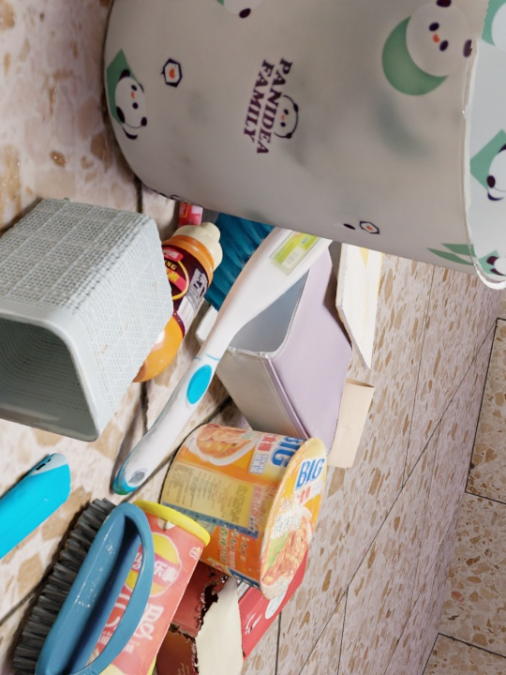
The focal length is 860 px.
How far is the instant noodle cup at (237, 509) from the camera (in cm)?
79.8
